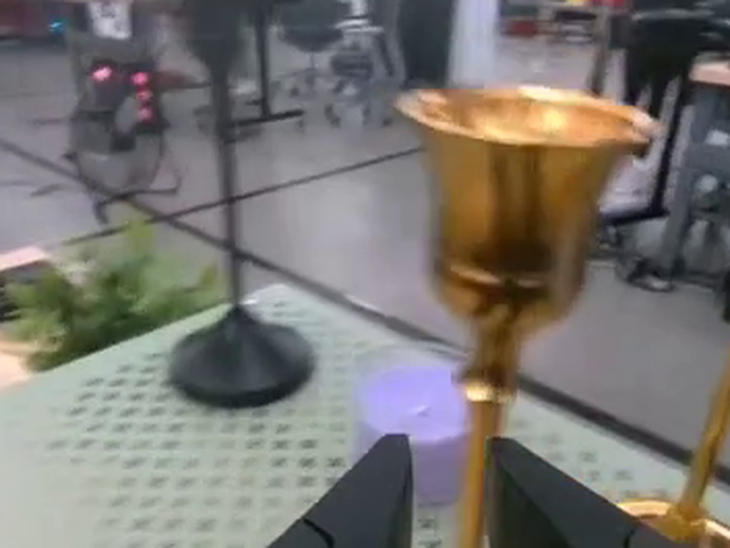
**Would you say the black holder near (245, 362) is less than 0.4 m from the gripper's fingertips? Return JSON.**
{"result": true}

